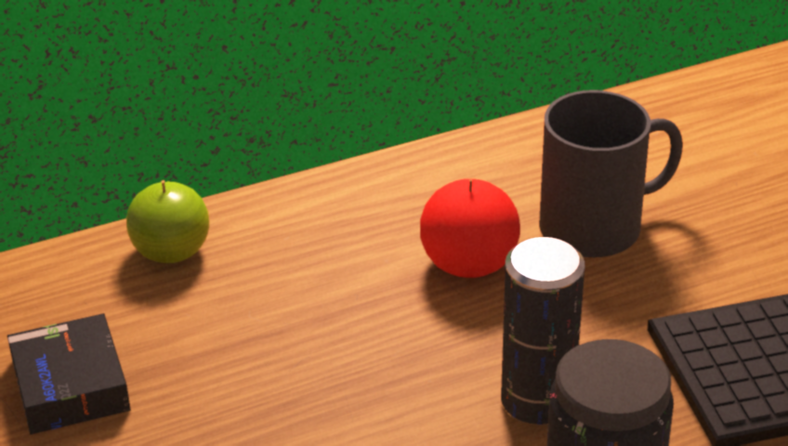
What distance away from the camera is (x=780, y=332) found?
125.6cm

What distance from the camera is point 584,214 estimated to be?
1328 mm

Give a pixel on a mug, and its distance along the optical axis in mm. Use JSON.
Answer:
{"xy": [599, 180], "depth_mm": 1306}

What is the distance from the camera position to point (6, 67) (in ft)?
5.498

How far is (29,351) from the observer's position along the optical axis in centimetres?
123.6

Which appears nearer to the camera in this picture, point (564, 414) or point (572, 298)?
point (564, 414)

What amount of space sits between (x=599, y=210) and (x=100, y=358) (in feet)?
1.304

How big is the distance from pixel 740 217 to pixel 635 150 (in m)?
0.143

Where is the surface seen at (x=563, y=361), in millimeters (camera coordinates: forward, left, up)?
(1074, -107, -87)

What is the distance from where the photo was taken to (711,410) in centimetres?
119.7

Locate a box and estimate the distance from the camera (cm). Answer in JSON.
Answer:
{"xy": [68, 373], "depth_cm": 121.7}

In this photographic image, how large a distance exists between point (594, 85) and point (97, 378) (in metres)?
0.958

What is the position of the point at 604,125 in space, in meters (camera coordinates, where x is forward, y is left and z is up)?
(1.369, -0.169, 0.078)

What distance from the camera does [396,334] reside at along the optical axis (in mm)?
1285

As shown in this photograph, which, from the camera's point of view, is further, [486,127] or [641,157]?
[486,127]

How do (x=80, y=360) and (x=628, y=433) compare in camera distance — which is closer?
(x=628, y=433)

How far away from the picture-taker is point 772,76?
1554 millimetres

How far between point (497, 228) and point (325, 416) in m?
0.200

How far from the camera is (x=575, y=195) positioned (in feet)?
4.331
